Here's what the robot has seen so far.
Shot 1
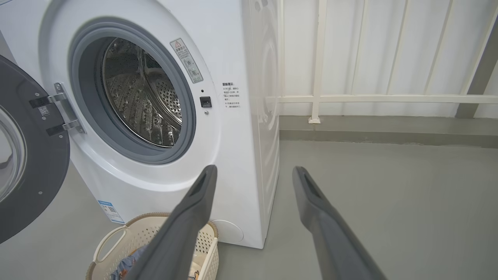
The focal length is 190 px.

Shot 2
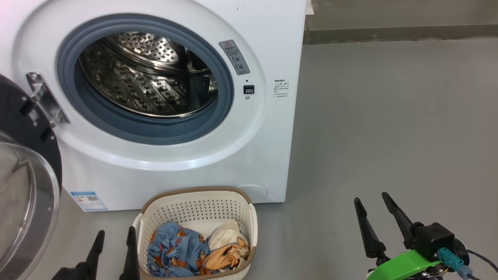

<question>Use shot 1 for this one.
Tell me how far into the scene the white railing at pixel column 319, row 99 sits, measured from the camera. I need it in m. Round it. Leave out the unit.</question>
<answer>1.13</answer>
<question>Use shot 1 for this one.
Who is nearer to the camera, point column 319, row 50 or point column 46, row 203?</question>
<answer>point column 46, row 203</answer>
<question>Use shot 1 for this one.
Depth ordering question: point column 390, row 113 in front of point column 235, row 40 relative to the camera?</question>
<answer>no</answer>
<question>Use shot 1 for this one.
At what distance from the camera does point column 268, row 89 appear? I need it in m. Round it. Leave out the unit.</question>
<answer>0.50</answer>
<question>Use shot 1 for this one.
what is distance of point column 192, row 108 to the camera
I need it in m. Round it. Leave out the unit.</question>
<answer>0.40</answer>
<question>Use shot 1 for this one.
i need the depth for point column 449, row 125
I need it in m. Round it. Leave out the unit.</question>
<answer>0.98</answer>
